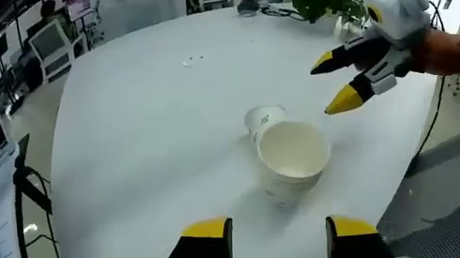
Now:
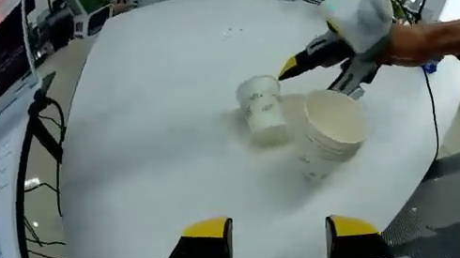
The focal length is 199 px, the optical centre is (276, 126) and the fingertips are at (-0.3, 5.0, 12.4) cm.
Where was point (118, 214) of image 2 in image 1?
[119, 255]
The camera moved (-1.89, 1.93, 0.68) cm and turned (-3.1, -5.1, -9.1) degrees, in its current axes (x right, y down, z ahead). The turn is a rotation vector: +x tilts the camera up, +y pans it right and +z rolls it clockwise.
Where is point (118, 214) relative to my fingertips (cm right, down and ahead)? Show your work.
In image 1: (119, 255)
Lens distortion: too large to triangulate
Estimated depth ≈ 18.4 cm
Right of the camera ≈ -21.2 cm
Down from the camera ≈ 11.9 cm
Offset = (right, down, depth) − fingertips = (-21.2, 11.9, 18.4) − (-0.3, 5.0, 12.4) = (-20.9, 6.9, 6.0) cm
If I closed now, would that point be between the fingertips? no
